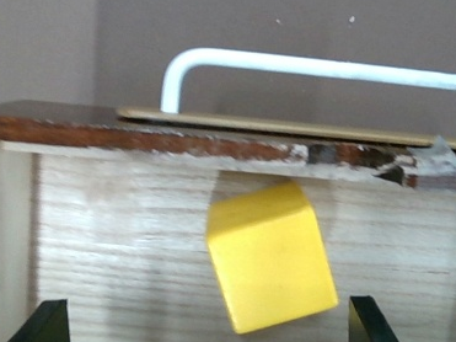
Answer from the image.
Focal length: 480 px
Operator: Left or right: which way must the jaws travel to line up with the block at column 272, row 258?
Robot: right
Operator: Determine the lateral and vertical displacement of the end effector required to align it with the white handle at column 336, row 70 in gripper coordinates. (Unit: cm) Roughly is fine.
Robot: right: 5 centimetres, up: 8 centimetres
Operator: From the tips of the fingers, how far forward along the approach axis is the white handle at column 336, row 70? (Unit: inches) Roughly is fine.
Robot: approx. 2 inches
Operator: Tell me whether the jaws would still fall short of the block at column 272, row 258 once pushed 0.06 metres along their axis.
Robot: no
